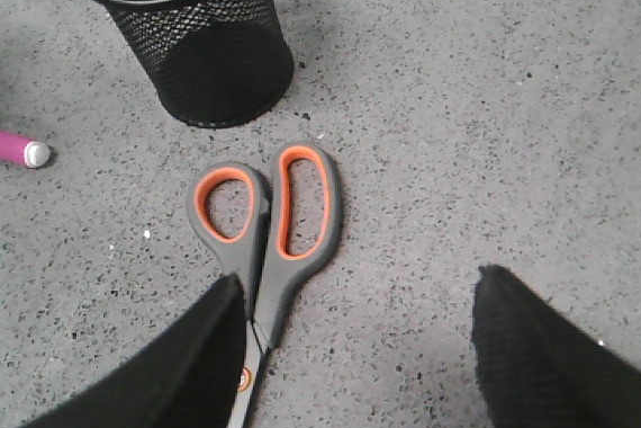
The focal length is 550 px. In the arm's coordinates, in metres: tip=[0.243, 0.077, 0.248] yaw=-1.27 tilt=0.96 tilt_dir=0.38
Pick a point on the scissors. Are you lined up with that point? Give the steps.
Scissors: at (271, 274)
Where the gripper would land if lowered vertically: (407, 422)
Offset right in the picture: about -0.057 m
Offset up in the picture: about 0.063 m
Picture right, in the arm's axes = (cos(yaw), sin(yaw)) = (cos(-1.27), sin(-1.27)) = (0.296, -0.955)
Picture up, in the arm's axes = (-sin(yaw), cos(yaw)) = (0.955, 0.296)
Move = offset right * picture right + offset up * picture up = -0.057 * (0.296, -0.955) + 0.063 * (0.955, 0.296) = (0.043, 0.073) m
Goal = tip + move = (0.243, 0.077) + (0.043, 0.073) = (0.286, 0.150) m
Length of the move = sqrt(0.043^2 + 0.073^2) = 0.085 m
Lined up (within 0.02 m)? 0.085 >= 0.02, so no
